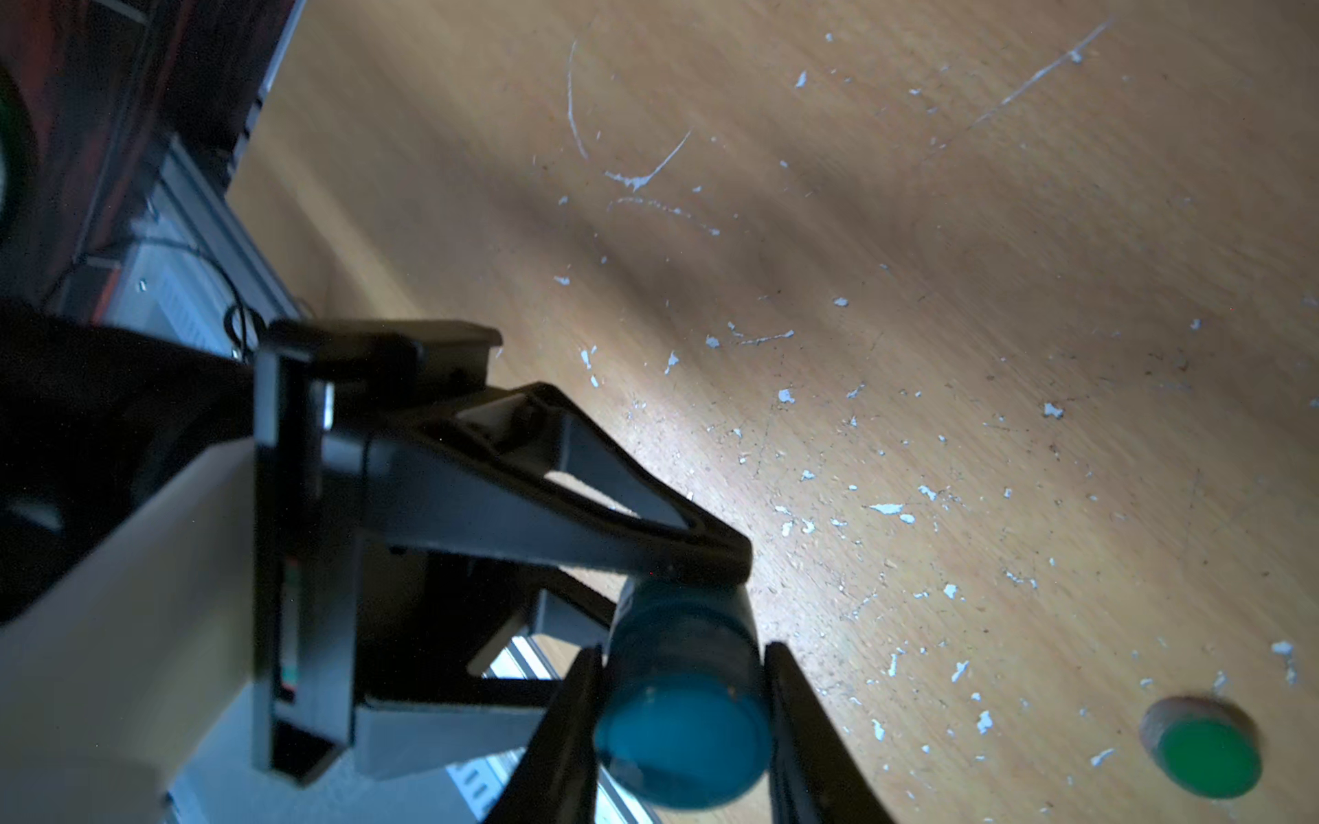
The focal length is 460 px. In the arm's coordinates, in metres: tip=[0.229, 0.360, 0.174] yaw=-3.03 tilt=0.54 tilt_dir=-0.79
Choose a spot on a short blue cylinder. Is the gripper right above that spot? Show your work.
Short blue cylinder: at (682, 720)
Going straight down, the gripper lands at: (670, 671)
Gap right in the picture: about 0.008 m
Gap up in the picture: about 0.002 m
Picture right, in the arm's axes = (cos(yaw), sin(yaw)) = (cos(-3.03), sin(-3.03)) = (-0.994, -0.111)
Picture up, in the arm's axes = (-sin(yaw), cos(yaw)) = (0.111, -0.994)
Move = gap right * picture right + gap up * picture up = 0.008 * (-0.994, -0.111) + 0.002 * (0.111, -0.994) = (-0.008, -0.003) m
Goal = tip + move = (0.229, 0.360) + (-0.008, -0.003) = (0.221, 0.357) m
Length of the move = sqrt((-0.008)^2 + (-0.003)^2) = 0.009 m
Lined up (within 0.02 m)? 0.009 < 0.02, so yes
